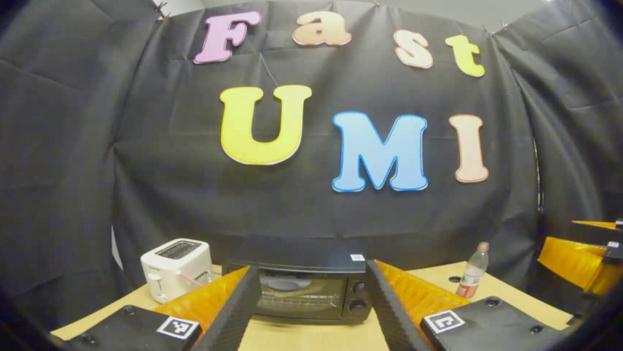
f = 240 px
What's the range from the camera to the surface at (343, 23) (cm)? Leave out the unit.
86.6
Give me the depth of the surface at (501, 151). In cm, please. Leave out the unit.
81.0
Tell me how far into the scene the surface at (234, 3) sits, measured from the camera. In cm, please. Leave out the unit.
88.3
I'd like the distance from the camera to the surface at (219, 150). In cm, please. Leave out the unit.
81.5
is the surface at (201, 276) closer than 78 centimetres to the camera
Yep.
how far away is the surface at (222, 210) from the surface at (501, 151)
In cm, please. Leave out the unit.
125.7
